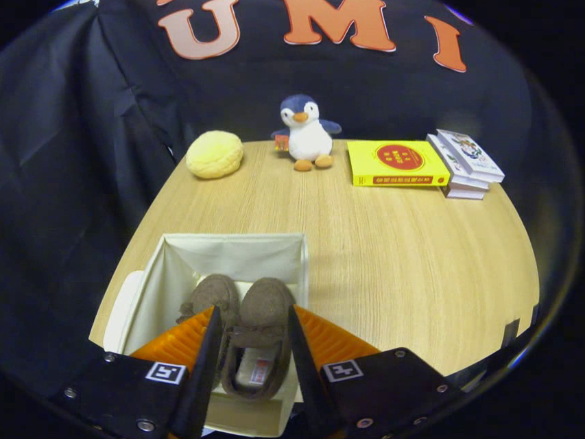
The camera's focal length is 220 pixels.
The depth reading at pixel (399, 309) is 13 inches.
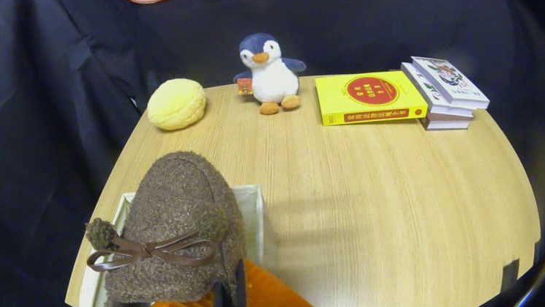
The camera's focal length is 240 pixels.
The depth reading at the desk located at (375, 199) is 16 inches.
